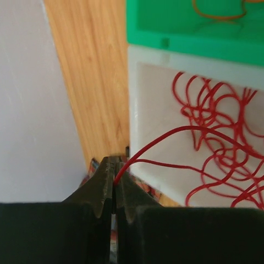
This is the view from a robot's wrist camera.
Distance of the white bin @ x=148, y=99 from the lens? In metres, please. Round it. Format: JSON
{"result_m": 0.19}

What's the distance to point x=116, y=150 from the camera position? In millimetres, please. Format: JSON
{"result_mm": 387}

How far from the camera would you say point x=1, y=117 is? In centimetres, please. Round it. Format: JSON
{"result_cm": 37}

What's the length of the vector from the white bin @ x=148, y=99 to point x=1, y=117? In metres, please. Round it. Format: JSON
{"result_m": 0.28}

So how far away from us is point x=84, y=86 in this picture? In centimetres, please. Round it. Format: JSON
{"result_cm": 38}

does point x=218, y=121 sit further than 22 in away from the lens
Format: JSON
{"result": false}

